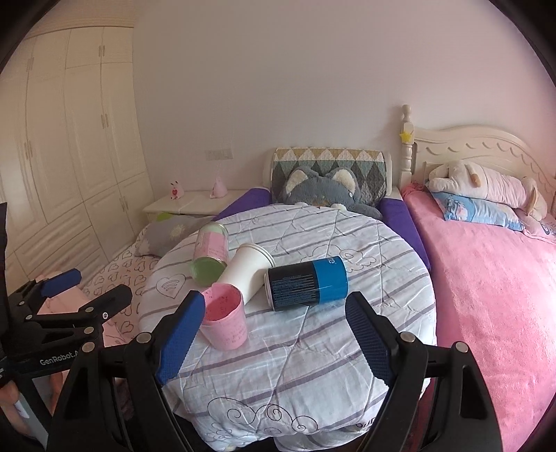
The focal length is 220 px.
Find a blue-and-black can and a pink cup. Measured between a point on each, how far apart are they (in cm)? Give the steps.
Blue-and-black can: pixel (311, 283), depth: about 27.8 cm
Pink cup: pixel (225, 327), depth: about 22.5 cm
Difference in the image plane: about 11.4 cm
Depth difference = 27.8 - 22.5 = 5.3 cm
Distance = sqrt(difference in the image plane^2 + depth difference^2) = sqrt(11.4^2 + 5.3^2) = 12.6 cm
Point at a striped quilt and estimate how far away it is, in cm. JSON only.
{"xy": [300, 383], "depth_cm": 19.9}
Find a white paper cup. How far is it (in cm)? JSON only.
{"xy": [246, 270], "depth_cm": 31.0}
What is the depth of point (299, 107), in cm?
115.5
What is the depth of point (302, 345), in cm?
24.6
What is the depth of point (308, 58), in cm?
95.6
